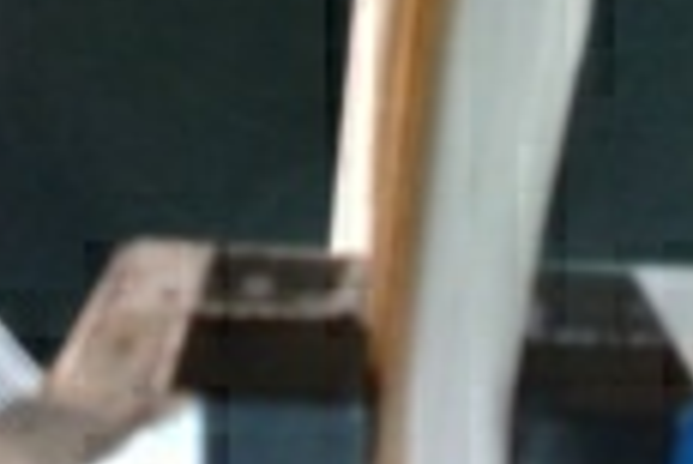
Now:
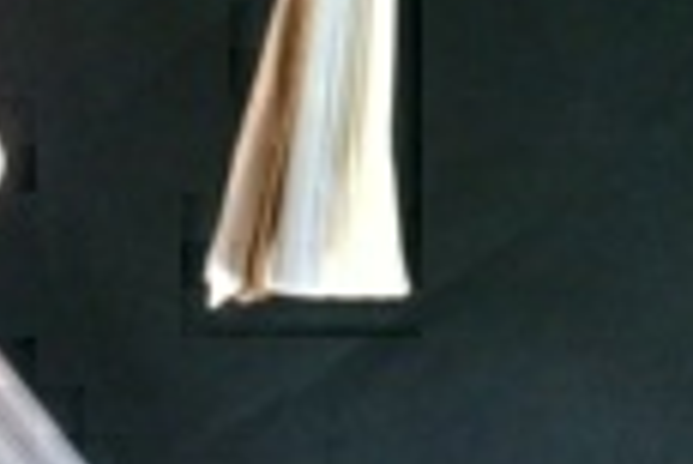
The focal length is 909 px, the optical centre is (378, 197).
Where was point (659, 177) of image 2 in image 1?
out of view
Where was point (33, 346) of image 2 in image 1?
out of view
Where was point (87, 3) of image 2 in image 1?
out of view
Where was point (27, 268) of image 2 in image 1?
out of view
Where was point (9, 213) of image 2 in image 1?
out of view
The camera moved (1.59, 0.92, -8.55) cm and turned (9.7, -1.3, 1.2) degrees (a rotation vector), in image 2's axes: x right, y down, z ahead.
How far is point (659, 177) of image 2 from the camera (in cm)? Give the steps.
Same point in image 1: out of view, so can't triangulate
Estimated depth ≈ 53.2 cm
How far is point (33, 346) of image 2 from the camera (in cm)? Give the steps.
Same point in image 1: out of view, so can't triangulate
Estimated depth ≈ 64.0 cm
